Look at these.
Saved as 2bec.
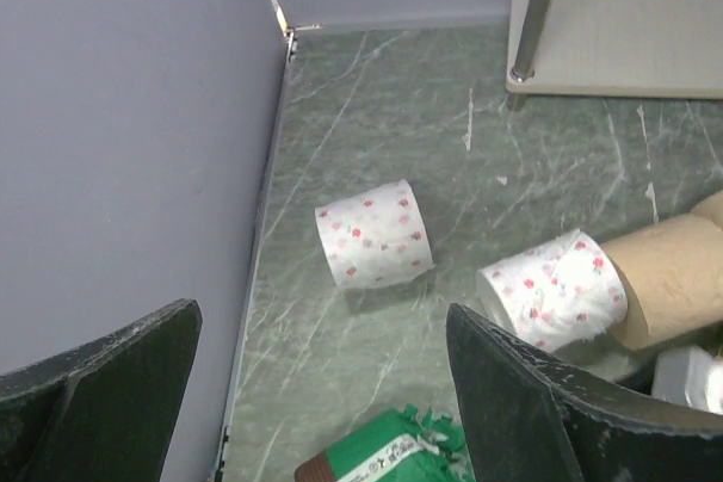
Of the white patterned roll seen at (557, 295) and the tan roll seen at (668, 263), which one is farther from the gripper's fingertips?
The tan roll

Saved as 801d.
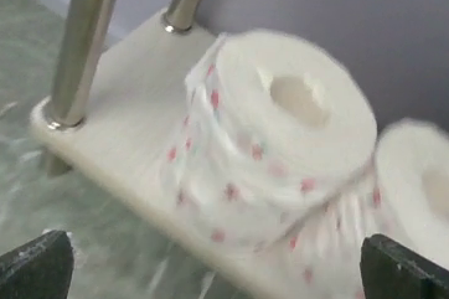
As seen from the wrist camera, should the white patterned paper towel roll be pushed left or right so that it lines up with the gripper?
Left

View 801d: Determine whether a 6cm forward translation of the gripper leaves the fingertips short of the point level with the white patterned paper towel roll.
Yes

